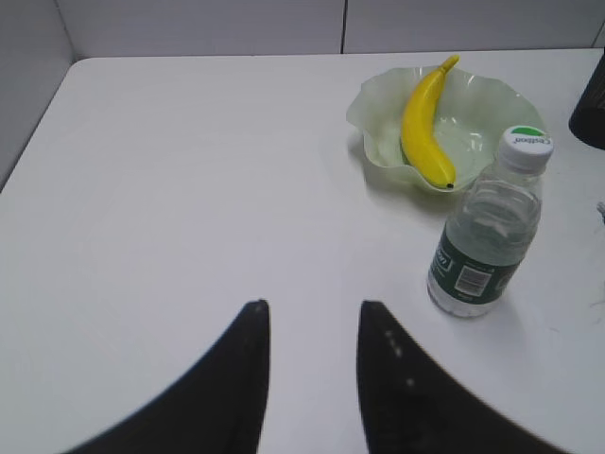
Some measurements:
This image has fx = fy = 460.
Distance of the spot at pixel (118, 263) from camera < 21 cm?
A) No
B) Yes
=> A) No
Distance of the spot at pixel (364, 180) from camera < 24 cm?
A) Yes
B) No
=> B) No
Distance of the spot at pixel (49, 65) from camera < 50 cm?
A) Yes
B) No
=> B) No
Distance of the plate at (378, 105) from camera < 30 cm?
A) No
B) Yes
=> A) No
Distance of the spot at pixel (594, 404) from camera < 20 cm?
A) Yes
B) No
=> B) No
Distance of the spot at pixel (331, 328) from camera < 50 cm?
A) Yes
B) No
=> A) Yes
